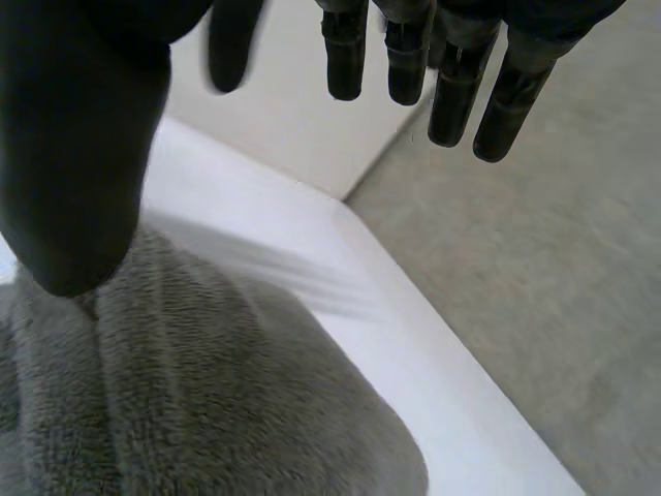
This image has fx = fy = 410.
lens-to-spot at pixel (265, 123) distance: 75.5 centimeters.
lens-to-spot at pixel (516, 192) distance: 68.7 centimeters.
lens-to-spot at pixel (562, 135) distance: 65.6 centimeters.
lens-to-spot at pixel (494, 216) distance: 70.5 centimeters.
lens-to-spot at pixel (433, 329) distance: 65.0 centimeters.
